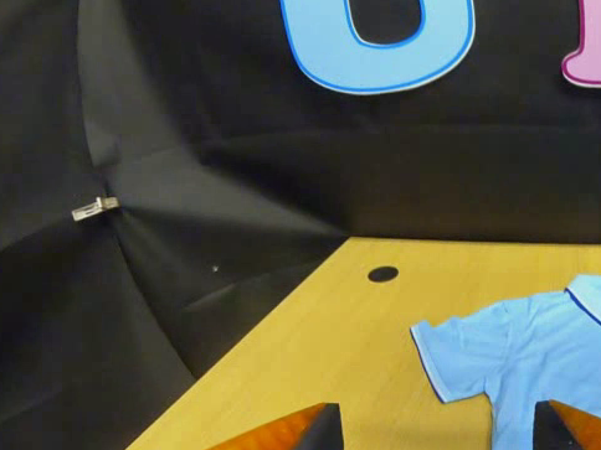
The camera sees the spot at pixel 299,310 at a depth of 0.60 m.
Behind the spot at pixel 585,97, at a greater camera distance, sits the spot at pixel 489,207, by 0.19 m.
The spot at pixel 361,430 has a depth from the camera of 0.35 m.
From the lens, the spot at pixel 365,113 is about 0.58 m away.
Depth-wise, of the spot at pixel 153,103 and the spot at pixel 366,65, the nearer is the spot at pixel 366,65.
